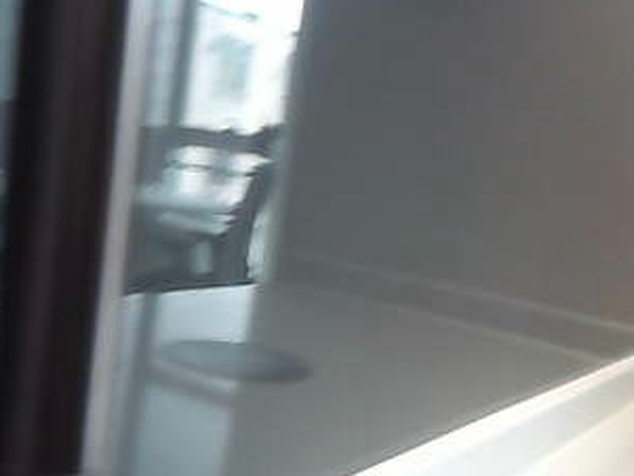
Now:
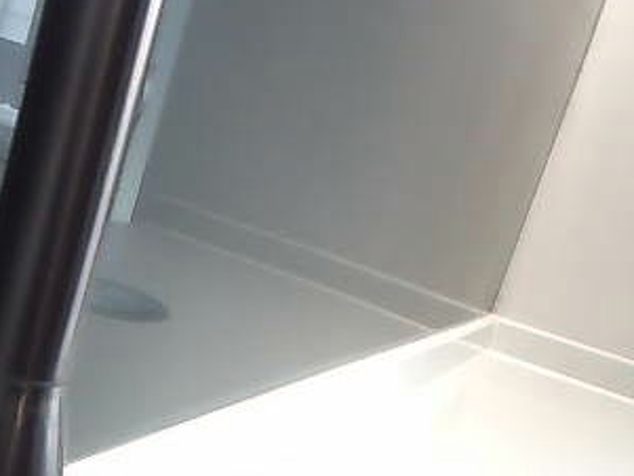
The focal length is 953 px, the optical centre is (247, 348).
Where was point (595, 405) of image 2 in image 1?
out of view
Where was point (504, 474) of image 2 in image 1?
out of view
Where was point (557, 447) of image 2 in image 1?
out of view
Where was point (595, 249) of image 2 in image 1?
out of view
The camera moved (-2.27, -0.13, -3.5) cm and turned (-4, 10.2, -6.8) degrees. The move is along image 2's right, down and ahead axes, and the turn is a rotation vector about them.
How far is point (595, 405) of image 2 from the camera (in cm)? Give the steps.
Same point in image 1: out of view, so can't triangulate
Depth by eye ~ 119.2 cm
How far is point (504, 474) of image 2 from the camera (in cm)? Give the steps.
Same point in image 1: out of view, so can't triangulate
Depth by eye ~ 79.4 cm
